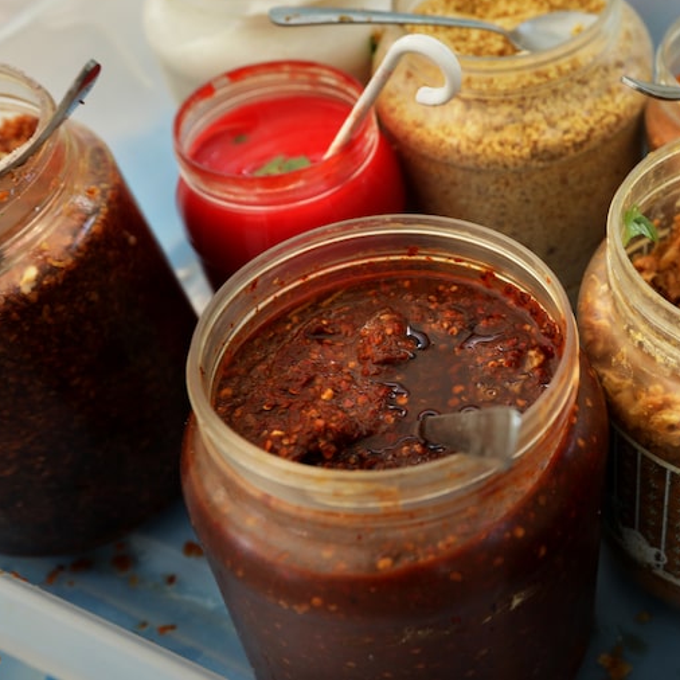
How far apart are the jar of bright red sauce near (276, 160) and the metal spoon near (519, 35) in real space, point to point (m)? A rough figure will do. Format: JSON
Answer: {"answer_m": 0.11}
How far apart are the surface at (616, 120) and the surface at (493, 106) in real space, point to point (m)? A rough figure will do. Format: JSON
Answer: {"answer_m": 0.05}
How far apart are the surface at (36, 546) and the surface at (167, 403) in real space, point to point (m)? A rough figure will do. Format: JSON
Answer: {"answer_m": 0.07}
How far from the camera would you say the surface at (36, 546) is (m)? A rough figure will do. Format: JSON
Answer: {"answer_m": 0.56}
Quick one: depth of the surface at (493, 106) (m)? A rough figure will do. Format: JSON
Answer: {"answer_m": 0.56}
What's the camera depth reading for the metal spoon near (519, 35) (m)? A rough figure will do. Format: JSON
Answer: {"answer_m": 0.58}
What is the distance between the camera and the jar of bright red sauce near (276, 160) (m)? A rough figure will do. Format: JSON
Answer: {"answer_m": 0.58}
